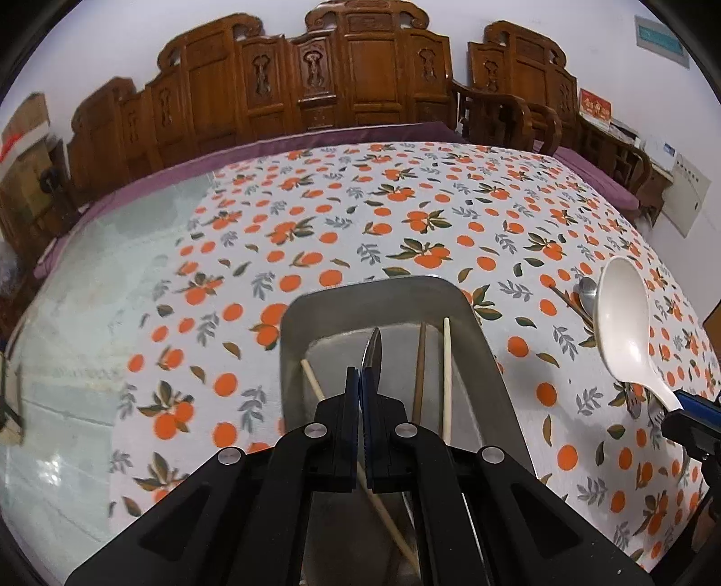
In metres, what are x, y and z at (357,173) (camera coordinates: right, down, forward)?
(-0.004, -0.217, 0.415)

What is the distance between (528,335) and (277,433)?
0.727 feet

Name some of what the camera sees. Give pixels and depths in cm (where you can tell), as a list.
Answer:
- bare glass tabletop (90, 316)
- metal spoon (373, 354)
- ladle (627, 316)
- brown chopstick (419, 374): 19.6 cm
- steel tray (383, 293): 19.4 cm

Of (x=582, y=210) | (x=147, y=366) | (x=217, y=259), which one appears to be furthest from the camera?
(x=582, y=210)

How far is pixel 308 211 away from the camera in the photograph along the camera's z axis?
0.346m

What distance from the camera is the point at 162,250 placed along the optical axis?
0.324m

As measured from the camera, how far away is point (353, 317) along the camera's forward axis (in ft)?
0.681

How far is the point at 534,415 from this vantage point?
0.555ft

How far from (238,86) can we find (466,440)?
1.343m

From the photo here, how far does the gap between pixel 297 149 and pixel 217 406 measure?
2.945 feet

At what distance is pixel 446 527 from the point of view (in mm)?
43

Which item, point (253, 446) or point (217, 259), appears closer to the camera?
point (253, 446)

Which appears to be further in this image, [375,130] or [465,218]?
[375,130]

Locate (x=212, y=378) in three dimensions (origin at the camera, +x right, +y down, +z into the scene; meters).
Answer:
(-0.122, 0.060, 0.201)

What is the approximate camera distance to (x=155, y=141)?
0.863m

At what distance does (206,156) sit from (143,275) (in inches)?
37.10

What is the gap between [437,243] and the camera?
29.4cm

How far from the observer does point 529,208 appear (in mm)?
349
